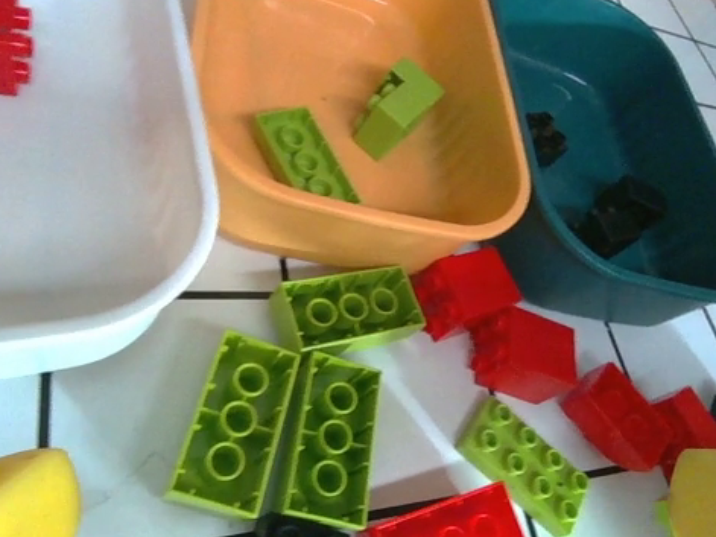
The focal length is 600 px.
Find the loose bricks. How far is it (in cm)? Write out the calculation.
Pixel: (333, 431)
Edges: (320, 520), (348, 360)
Apparent span = sqrt((348 - 320)^2 + (520 - 360)^2) = 162 px
Physical span ≈ 6.3 cm
Depth = focal length * physical span / apparent span = 600 * 6.3 / 162 = 23.3 cm
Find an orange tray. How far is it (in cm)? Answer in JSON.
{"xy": [323, 15], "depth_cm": 38.7}
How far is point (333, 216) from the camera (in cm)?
23.9
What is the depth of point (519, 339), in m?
0.284
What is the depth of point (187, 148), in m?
0.219
